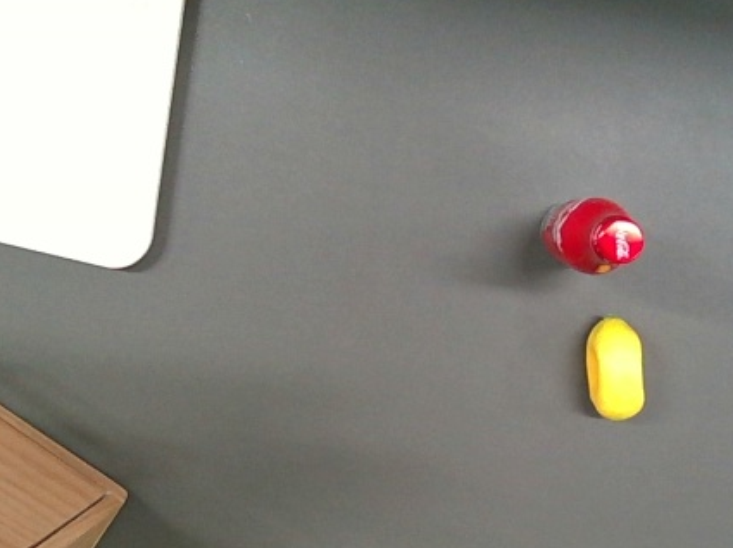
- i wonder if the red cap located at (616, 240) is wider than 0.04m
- no
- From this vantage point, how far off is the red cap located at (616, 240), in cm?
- roughly 37.6cm
